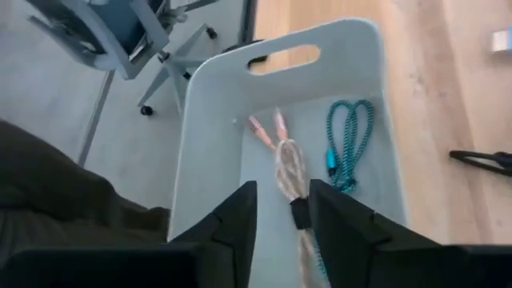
Q: Find the offset of the grey tray at pixel (210, 120) from the fingertip point, expressed in the gripper frame. In centimetres, please. Just the number. Use signs: + is right and down and forward.
A: (-4.9, -0.1, +10.7)
